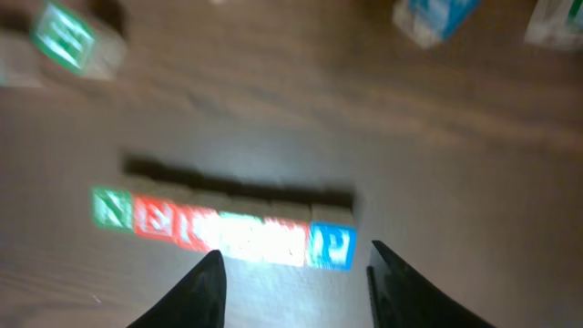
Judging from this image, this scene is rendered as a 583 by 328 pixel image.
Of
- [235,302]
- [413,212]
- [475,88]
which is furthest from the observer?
[235,302]

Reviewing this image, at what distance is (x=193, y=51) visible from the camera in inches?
8.01

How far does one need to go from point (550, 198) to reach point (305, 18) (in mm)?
211

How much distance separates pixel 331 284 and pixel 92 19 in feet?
0.84

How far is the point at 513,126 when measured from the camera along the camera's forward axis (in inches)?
7.76

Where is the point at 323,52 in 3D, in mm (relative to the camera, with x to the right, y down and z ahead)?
(23, -73, 196)

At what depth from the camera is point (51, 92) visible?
219 mm

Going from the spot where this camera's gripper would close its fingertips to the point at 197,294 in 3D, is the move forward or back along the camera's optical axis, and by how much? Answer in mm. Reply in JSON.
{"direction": "back", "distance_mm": 26}

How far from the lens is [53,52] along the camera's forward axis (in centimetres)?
18.1

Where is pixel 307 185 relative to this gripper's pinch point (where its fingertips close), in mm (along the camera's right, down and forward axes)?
(14, -18, 124)

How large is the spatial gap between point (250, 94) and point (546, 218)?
0.749 ft

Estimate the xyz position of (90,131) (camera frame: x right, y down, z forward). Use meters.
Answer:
(-0.151, -0.024, 0.224)

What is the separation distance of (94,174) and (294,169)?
15.9 cm

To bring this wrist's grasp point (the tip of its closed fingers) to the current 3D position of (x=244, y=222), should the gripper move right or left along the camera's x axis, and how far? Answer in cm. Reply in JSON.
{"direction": "left", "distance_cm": 2.9}

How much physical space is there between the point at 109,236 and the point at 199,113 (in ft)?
0.43

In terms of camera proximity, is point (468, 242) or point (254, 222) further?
point (468, 242)

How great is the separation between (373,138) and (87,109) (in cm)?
21.2

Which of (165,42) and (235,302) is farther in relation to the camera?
(235,302)

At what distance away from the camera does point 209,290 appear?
0.08 meters

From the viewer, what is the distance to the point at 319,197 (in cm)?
22.0

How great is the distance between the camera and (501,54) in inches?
7.38

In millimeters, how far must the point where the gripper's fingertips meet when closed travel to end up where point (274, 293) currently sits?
166

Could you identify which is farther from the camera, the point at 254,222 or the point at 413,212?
the point at 413,212

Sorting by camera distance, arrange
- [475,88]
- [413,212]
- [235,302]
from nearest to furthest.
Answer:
[475,88] → [413,212] → [235,302]

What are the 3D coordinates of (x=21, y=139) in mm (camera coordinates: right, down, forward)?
(-210, -18, 230)

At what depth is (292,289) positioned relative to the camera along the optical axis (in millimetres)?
241

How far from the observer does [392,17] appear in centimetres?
18.8
